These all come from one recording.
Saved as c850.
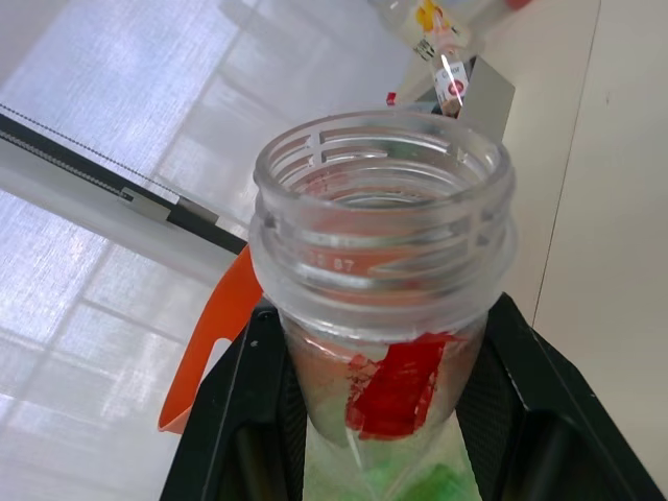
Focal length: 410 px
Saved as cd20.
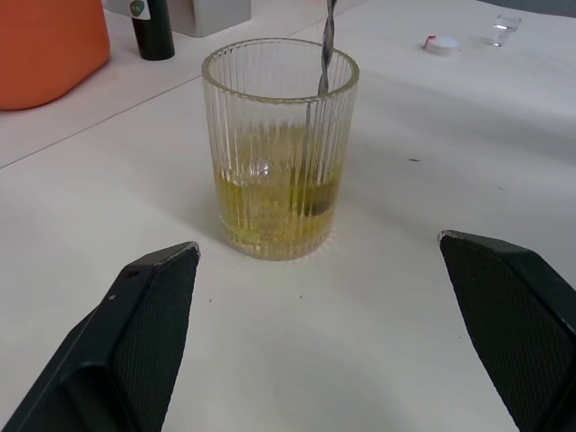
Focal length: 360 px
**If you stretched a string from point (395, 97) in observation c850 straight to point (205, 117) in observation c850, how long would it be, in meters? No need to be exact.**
0.40 m.

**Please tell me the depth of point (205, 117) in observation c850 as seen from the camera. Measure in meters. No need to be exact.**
0.72 m.

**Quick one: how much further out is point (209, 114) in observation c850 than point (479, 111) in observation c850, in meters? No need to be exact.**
0.35 m.

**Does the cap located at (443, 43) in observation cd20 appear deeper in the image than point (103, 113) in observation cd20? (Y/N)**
Y.

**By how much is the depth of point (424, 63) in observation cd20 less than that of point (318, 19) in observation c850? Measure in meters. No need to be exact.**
0.46 m.

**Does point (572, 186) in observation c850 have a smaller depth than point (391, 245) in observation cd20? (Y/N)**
N.

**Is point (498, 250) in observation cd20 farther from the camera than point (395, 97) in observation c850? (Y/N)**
N.

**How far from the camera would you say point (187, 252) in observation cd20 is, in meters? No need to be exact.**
0.09 m.

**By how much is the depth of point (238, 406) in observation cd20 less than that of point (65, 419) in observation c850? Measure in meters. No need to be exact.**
0.43 m.

